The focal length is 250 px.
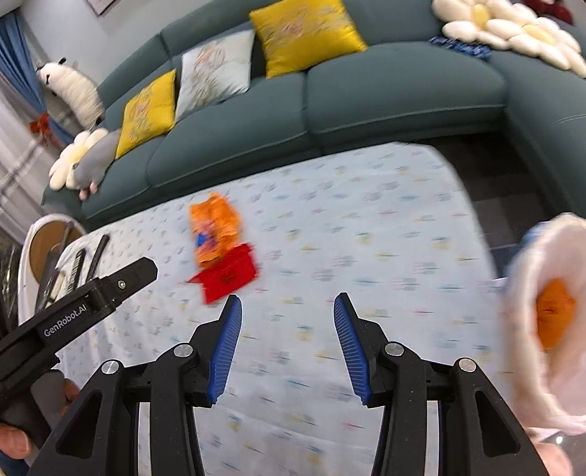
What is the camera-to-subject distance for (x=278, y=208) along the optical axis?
1.275 ft

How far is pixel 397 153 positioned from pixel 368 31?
2.928 feet

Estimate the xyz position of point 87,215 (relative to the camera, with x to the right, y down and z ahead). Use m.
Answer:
(-1.187, -0.134, 1.119)

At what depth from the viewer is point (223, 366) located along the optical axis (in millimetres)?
82

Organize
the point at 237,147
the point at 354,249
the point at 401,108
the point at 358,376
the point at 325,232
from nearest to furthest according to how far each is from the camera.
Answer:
the point at 358,376, the point at 354,249, the point at 325,232, the point at 401,108, the point at 237,147

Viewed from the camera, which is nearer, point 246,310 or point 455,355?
point 455,355

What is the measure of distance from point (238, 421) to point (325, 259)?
21.9 centimetres

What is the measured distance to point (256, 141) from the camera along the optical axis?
767 millimetres

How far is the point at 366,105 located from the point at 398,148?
355 millimetres

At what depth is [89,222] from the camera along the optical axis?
115.4 cm

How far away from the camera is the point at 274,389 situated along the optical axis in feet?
0.773

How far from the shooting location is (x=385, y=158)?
37.0cm

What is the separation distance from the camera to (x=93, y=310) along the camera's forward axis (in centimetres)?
9.8

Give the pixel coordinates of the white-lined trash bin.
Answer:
(566, 333)

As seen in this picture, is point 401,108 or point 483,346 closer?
point 483,346

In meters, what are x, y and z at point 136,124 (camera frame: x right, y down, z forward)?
(-0.803, -0.586, 1.039)

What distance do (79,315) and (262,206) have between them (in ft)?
1.093

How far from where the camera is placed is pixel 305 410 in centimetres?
21.2
